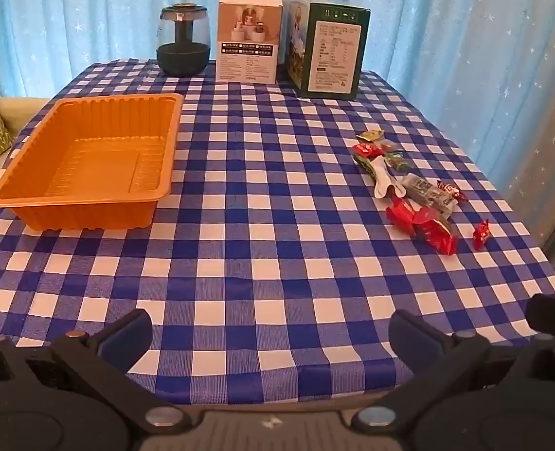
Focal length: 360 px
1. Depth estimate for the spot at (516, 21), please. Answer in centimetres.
about 76.4 cm
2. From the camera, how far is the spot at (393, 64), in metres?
about 0.984 m
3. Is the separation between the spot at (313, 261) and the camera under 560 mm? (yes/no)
yes
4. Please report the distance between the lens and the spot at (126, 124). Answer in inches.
about 20.9 in
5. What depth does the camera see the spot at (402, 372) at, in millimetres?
about 277 mm
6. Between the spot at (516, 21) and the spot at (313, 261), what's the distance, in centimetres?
about 99.1 cm
